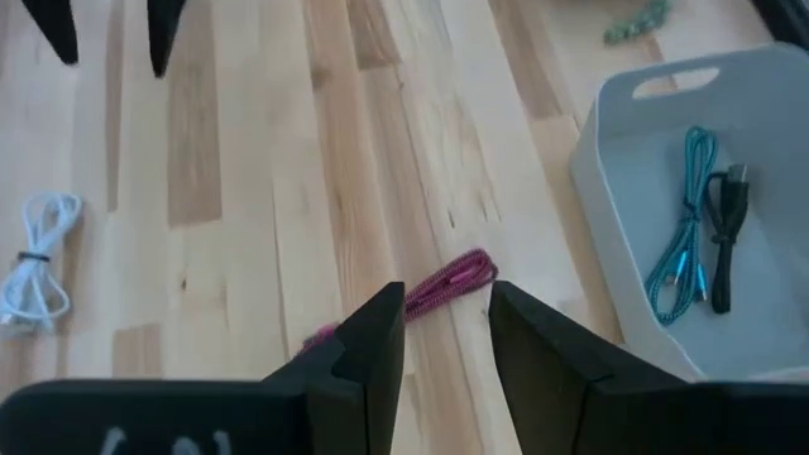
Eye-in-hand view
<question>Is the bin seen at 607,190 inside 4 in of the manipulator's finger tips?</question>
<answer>no</answer>
